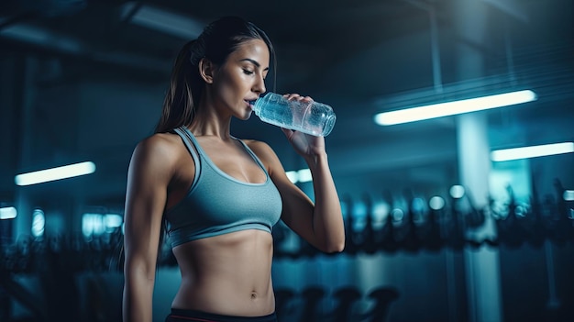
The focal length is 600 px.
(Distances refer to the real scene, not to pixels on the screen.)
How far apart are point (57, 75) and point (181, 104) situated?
6.01 feet

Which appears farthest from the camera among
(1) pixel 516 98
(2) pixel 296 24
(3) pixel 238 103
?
(2) pixel 296 24

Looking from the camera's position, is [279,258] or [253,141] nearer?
[253,141]

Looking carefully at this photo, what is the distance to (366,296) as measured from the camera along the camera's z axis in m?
2.16

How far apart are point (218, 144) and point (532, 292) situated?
1.32 metres

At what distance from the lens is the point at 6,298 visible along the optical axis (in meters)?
2.50

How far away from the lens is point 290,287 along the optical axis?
7.54 feet

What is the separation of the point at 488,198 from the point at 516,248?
0.18m

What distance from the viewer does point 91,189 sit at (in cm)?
262

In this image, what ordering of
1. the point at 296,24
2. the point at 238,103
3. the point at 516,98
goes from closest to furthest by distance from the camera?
the point at 238,103 < the point at 516,98 < the point at 296,24

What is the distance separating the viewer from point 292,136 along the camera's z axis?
43.8 inches

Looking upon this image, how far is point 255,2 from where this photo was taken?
2549mm

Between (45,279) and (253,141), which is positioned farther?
(45,279)

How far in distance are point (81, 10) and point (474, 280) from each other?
2027 millimetres

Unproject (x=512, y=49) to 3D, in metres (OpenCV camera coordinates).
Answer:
(0.78, -0.38, 2.07)

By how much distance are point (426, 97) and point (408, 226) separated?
473mm

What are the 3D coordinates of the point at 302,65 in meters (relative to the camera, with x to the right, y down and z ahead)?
(0.06, -0.39, 2.46)

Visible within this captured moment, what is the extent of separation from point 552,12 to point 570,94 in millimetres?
305

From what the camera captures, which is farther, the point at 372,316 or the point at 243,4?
the point at 243,4

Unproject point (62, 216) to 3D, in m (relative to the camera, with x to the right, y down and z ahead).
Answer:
(-0.98, 0.24, 2.61)

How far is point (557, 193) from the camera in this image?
1.90 meters

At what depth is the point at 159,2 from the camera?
8.60 ft

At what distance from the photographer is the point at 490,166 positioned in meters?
2.01
